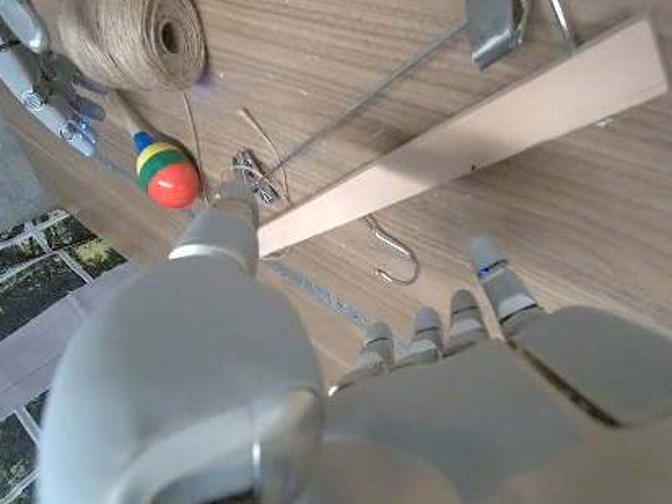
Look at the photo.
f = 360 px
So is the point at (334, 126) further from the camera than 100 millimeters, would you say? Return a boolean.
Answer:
True
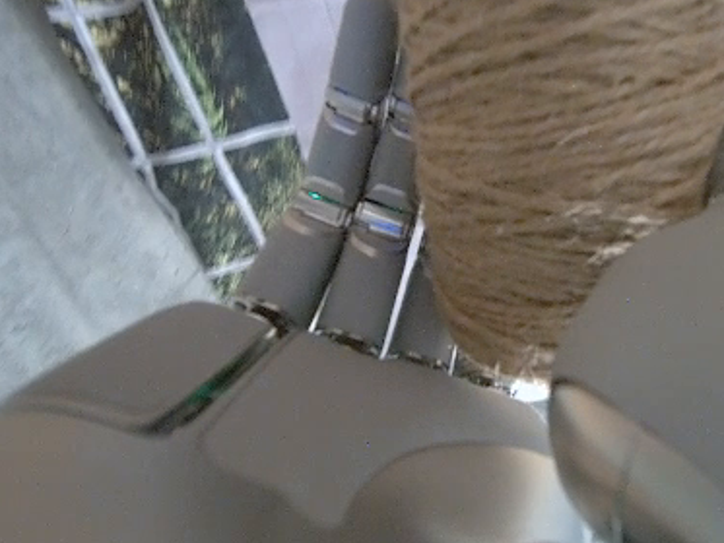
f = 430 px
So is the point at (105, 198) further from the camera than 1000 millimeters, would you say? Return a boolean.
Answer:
False
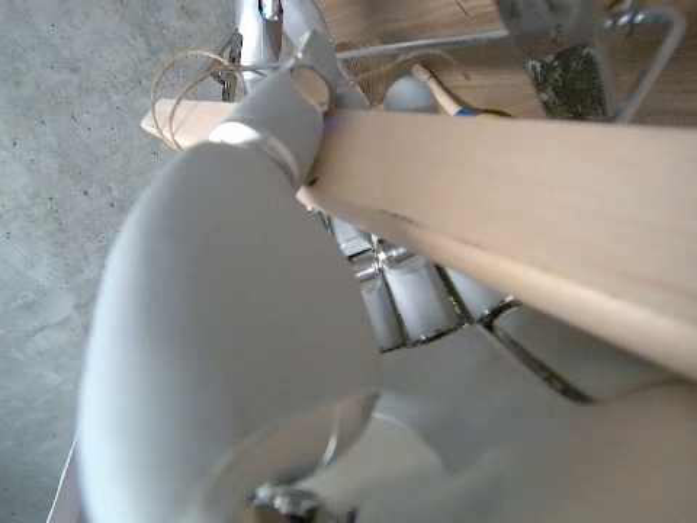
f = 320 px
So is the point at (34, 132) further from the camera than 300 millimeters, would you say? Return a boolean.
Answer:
True
